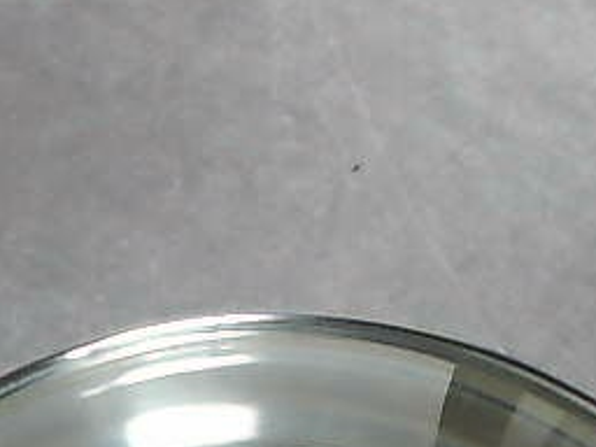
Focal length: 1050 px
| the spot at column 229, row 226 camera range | 45.6 centimetres. |
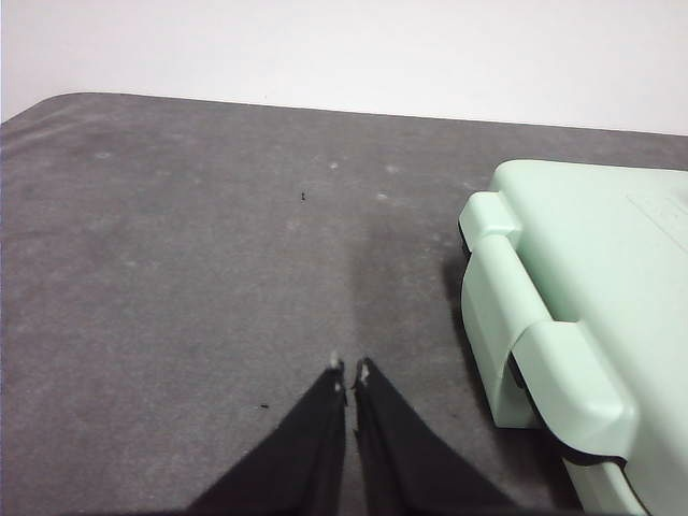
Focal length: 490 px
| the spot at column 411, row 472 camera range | 7.3 centimetres. |
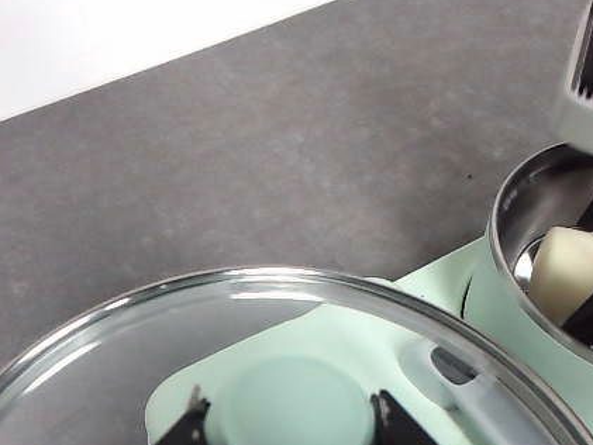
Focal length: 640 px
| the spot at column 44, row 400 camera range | 15.9 centimetres. |
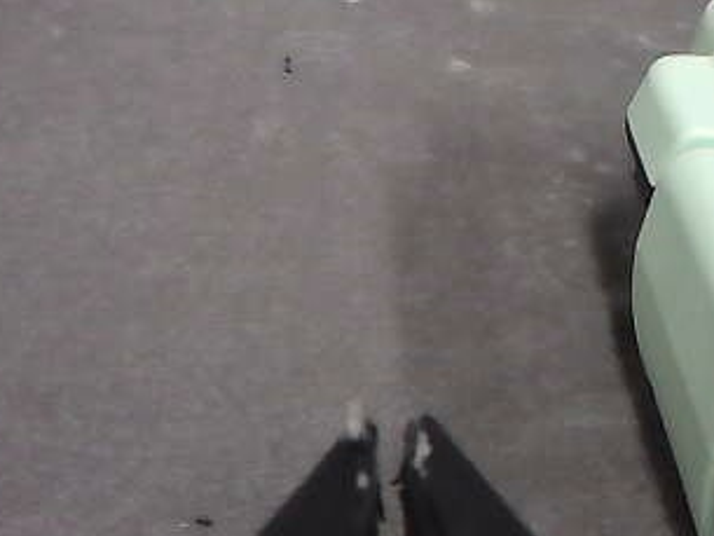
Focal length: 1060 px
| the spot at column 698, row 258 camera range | 24.9 centimetres. |
